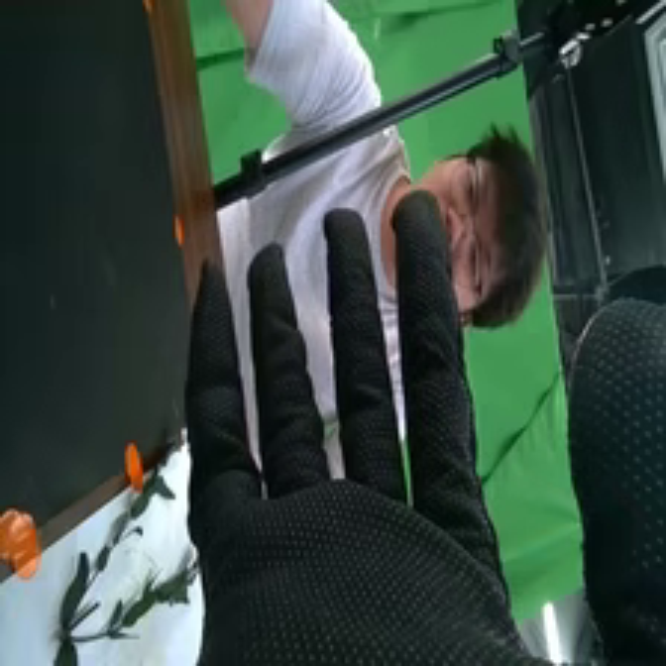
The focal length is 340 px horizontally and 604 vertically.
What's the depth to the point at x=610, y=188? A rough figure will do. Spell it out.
nine feet
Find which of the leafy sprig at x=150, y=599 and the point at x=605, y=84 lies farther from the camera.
the point at x=605, y=84
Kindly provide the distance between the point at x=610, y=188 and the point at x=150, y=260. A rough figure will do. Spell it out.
twelve feet
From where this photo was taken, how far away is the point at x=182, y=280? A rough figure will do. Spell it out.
one foot
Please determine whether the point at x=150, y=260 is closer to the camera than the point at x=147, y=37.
yes
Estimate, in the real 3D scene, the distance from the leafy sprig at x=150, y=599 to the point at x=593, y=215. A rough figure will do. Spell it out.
twelve feet
